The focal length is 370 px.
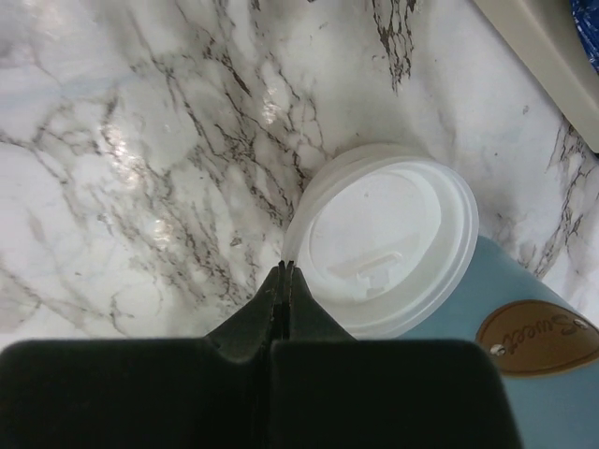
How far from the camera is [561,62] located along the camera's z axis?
16.1cm

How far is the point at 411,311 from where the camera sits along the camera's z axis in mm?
184

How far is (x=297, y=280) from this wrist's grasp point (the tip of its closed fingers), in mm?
24

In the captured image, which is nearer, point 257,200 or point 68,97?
point 68,97

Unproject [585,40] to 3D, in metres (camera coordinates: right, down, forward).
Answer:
(0.104, -0.068, 0.134)

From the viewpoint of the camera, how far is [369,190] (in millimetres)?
165

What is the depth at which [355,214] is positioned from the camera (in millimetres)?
170

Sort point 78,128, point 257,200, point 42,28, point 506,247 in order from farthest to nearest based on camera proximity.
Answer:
1. point 506,247
2. point 257,200
3. point 78,128
4. point 42,28

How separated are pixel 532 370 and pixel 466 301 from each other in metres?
0.055

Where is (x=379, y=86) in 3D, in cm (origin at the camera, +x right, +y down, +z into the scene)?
(3.9, -7.0, 18.4)

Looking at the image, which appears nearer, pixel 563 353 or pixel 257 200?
pixel 563 353

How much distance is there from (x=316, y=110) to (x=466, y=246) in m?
0.098

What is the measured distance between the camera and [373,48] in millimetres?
174

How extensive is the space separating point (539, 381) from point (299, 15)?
0.188m

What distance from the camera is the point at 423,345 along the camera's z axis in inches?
1.33

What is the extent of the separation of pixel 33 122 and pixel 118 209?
0.052 metres

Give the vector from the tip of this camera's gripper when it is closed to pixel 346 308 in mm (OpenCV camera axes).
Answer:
(29, 21, 36)

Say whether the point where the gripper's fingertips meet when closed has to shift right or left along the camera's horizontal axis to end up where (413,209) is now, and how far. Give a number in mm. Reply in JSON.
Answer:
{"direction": "right", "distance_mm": 58}

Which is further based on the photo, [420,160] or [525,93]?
[525,93]

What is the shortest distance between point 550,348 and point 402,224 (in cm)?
8.4

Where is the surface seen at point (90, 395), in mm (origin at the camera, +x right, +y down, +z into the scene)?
(-18, 14, 31)

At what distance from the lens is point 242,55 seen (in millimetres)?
165

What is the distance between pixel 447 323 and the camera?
0.671 ft

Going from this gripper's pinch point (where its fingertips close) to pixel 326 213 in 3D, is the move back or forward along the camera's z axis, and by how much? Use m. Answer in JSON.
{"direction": "forward", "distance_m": 0.019}

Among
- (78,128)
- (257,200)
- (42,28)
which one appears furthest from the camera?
(257,200)

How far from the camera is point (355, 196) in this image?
165 mm

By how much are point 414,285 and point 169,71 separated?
153 millimetres
